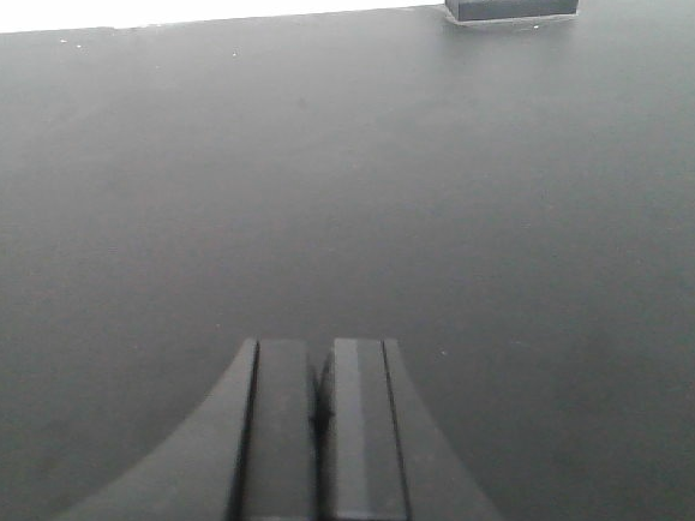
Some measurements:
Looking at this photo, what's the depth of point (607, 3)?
about 77.3 centimetres
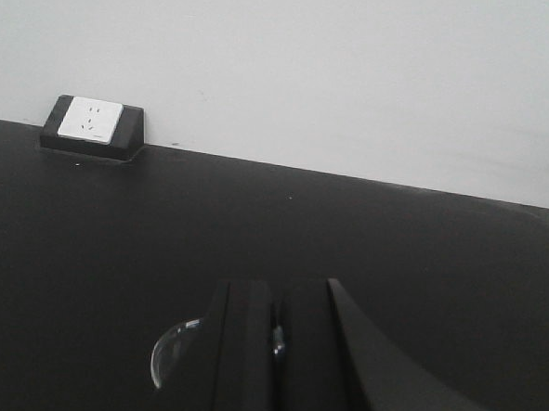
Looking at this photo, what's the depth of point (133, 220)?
about 60.8 centimetres
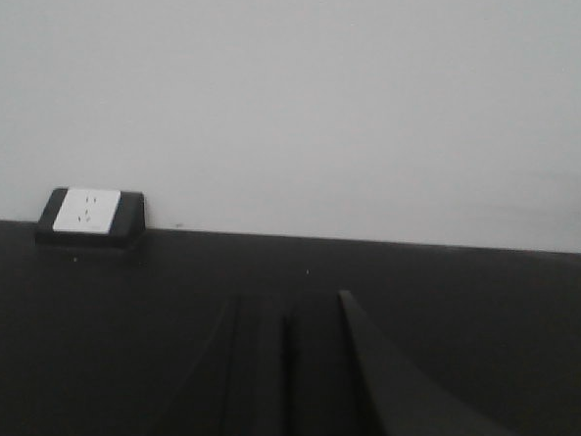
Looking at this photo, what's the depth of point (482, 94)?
about 74.6 centimetres
